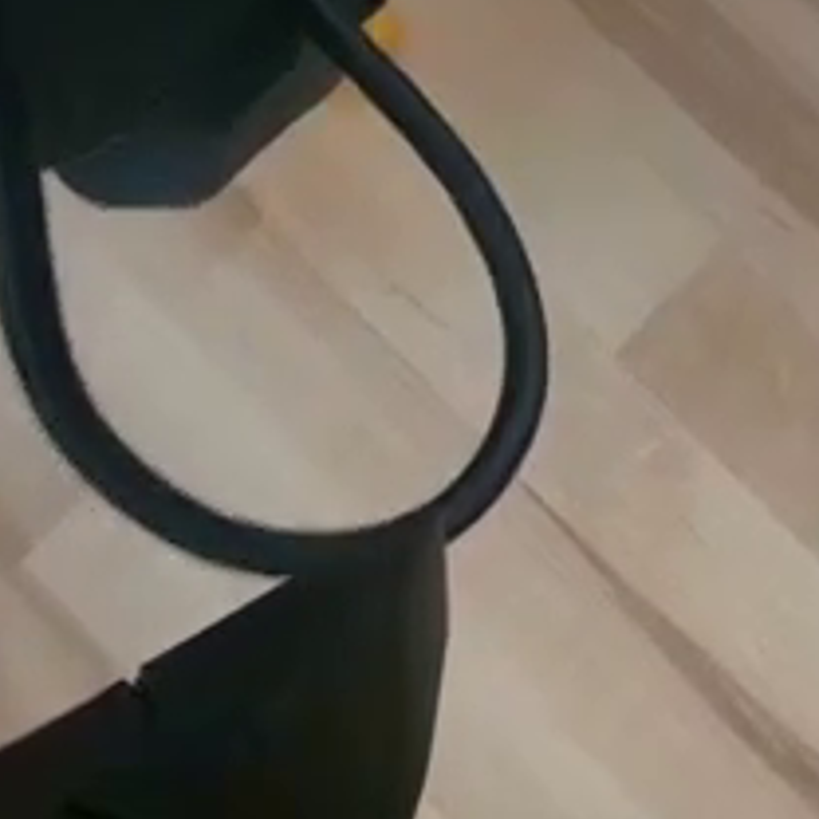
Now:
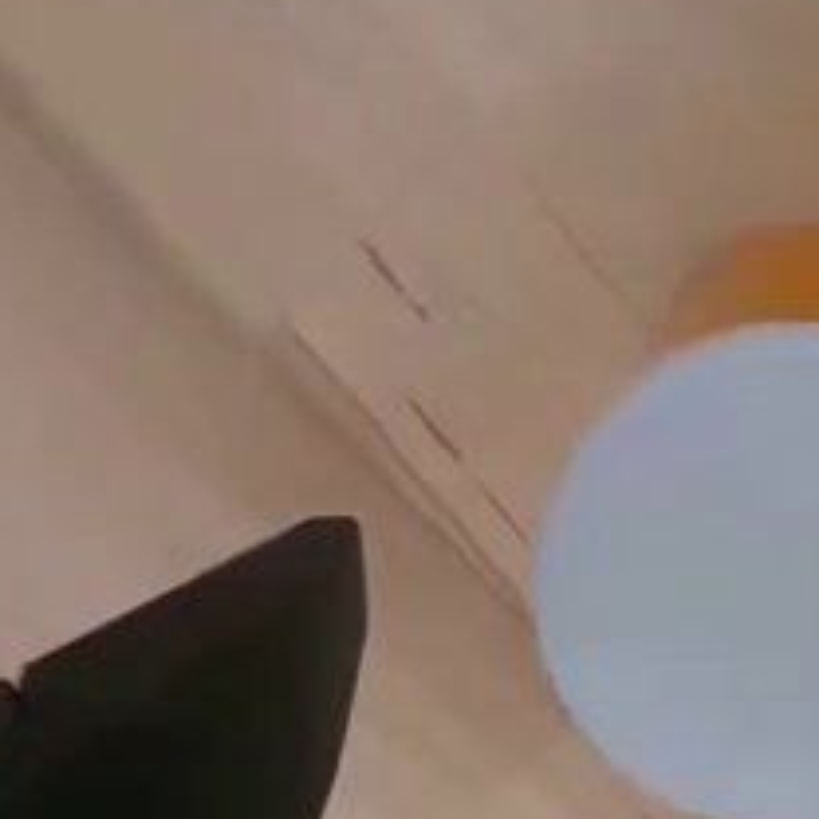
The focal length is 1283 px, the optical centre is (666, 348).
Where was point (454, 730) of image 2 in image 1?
[193, 243]
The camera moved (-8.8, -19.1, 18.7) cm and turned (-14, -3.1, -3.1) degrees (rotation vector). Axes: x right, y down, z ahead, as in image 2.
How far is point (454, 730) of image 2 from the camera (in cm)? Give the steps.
In image 1: (193, 243)
Lens distortion: small
Without the rotation = (193, 243) rotated by (14, 3.1, 3.1) degrees = (263, -106)
Shift in y = -106 − 730 = -836 px
Pixels from centre = -106 − 348 = -454 px
Depth = (focal length × move down − pixels from centre × move ahead) ÷ shift = (1283 × (-19.1) − (-454) × 18.7) ÷ (-836) = (-24505.3 − (-8489.8)) ÷ (-836) = -16015.5 ÷ (-836) = 19.2 cm
